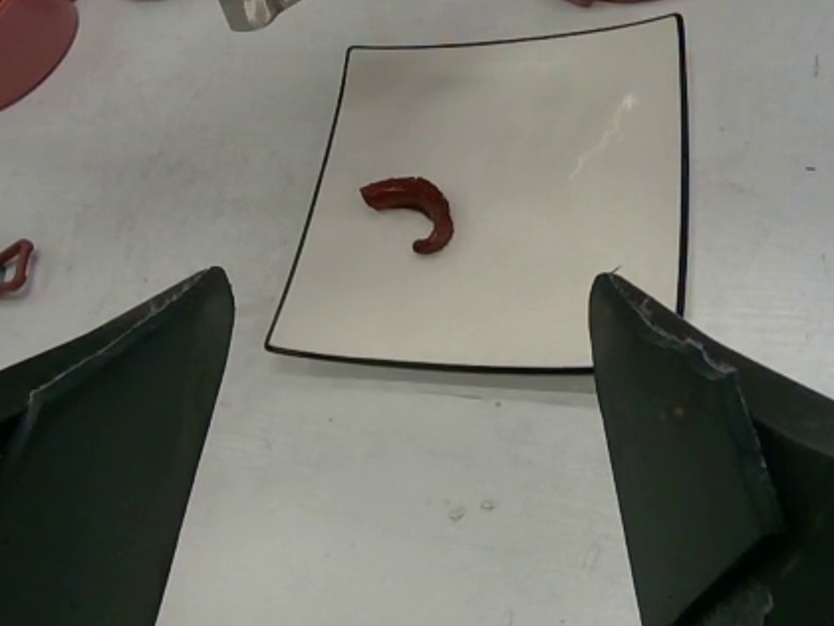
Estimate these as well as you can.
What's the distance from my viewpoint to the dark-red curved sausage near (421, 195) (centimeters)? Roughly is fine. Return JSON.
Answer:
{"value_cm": 44}
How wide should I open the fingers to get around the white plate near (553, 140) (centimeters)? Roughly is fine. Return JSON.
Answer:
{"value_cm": 22}
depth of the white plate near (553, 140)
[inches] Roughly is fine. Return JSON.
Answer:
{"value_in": 18}
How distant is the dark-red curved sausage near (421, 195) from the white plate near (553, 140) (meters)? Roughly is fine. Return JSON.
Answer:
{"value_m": 0.08}
